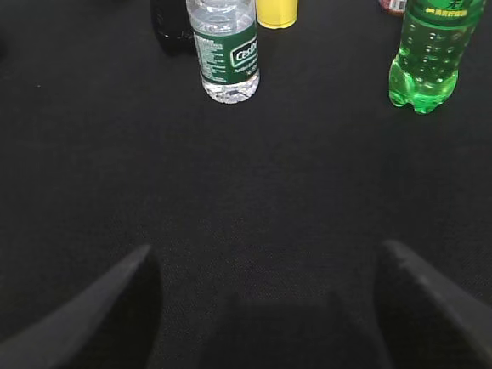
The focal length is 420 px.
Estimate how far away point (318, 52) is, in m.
0.447
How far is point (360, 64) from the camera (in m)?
0.431
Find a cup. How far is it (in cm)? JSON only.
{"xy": [274, 13], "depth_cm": 46.3}
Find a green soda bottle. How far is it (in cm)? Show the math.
Location: (438, 27)
Endpoints: (400, 43), (460, 59)
Span in the image = sqrt((460 - 400)^2 + (59 - 43)^2) = 62 px
Real span: about 4.9 cm
Depth = focal length * real span / span in the image = 420 * 4.9 / 62 = 33.2 cm
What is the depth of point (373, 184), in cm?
33.4
